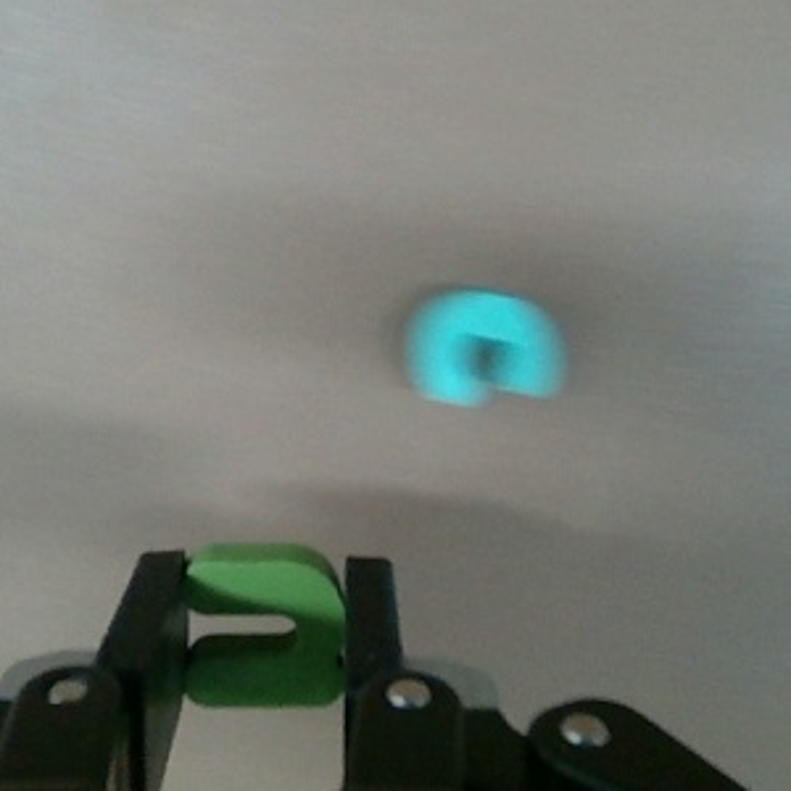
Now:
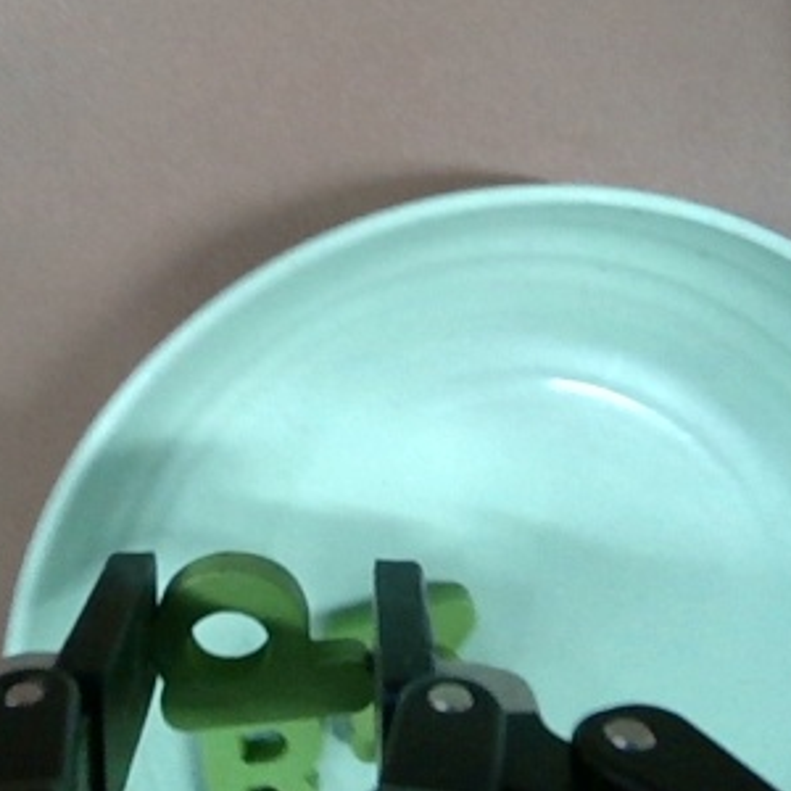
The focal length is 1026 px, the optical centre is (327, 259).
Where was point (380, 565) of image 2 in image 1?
on the gripper
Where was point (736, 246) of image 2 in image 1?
out of view
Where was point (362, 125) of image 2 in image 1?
out of view
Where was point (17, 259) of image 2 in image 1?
out of view
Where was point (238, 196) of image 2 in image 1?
out of view
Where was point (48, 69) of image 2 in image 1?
out of view
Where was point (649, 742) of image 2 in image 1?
on the gripper
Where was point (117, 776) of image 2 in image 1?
on the gripper
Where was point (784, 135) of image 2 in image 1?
out of view
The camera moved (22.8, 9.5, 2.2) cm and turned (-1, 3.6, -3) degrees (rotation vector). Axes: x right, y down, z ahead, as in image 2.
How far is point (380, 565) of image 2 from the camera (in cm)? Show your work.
Same point in image 1: it moves with the camera, so can't triangulate
Depth by eye ≈ 15.6 cm
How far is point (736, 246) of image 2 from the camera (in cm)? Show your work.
Same point in image 1: out of view, so can't triangulate
Depth by eye ≈ 18.4 cm
